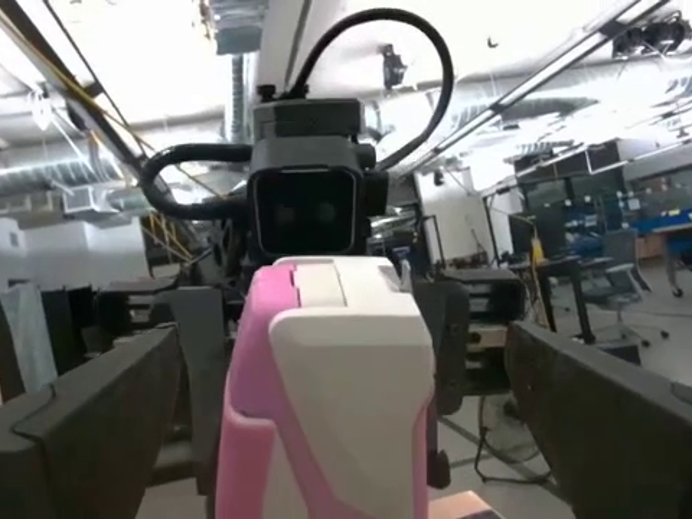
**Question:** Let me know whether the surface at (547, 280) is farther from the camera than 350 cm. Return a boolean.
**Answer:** True

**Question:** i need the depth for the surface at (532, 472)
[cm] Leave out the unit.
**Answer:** 256.5

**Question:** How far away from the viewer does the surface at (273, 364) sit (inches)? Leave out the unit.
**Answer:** 3.9

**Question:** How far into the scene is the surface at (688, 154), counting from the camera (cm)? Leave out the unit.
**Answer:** 556.5

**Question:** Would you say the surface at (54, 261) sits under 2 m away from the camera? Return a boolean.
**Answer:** False

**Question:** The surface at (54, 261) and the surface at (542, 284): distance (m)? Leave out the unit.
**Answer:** 5.253

